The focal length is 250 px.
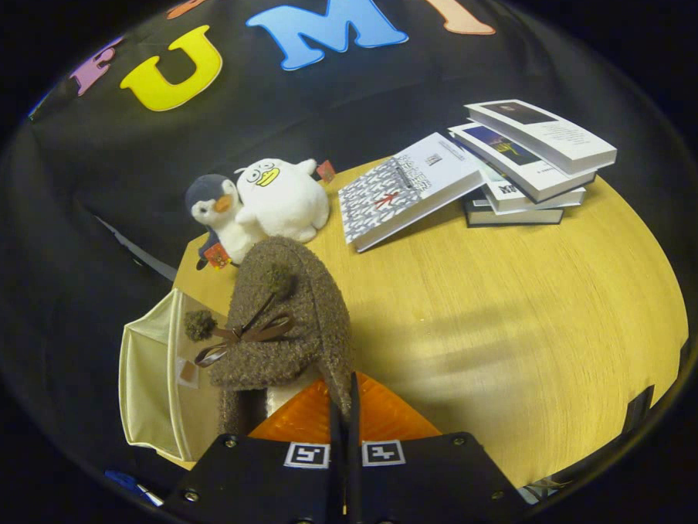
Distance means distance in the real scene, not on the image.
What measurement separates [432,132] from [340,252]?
54.3 centimetres

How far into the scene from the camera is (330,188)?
22.71 inches

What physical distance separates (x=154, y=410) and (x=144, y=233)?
821 millimetres

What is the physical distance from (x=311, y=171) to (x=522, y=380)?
0.535 meters

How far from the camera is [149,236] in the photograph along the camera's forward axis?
0.784m

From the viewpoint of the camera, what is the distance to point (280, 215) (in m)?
0.438

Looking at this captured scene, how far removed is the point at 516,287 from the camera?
11.33 inches

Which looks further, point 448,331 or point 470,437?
point 448,331

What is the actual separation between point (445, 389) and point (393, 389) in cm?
6.8

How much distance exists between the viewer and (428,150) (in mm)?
403

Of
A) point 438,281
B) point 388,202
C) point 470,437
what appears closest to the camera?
point 470,437

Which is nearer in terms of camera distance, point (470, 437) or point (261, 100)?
point (470, 437)

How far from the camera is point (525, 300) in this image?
27.2cm

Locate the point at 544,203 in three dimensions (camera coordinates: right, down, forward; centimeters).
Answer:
(28.8, -10.5, 28.3)

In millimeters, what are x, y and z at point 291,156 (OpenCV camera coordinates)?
(-166, -358, 675)

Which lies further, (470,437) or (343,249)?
(343,249)

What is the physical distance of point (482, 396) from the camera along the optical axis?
0.233 metres

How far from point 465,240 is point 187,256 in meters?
0.803

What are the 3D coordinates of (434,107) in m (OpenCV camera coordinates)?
(0.245, -0.515, 0.568)

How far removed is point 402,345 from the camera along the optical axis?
0.314 meters

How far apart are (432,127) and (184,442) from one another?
3.028 feet

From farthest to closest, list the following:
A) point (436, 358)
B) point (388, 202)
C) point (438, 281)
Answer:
point (388, 202), point (438, 281), point (436, 358)

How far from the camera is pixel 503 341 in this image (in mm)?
258
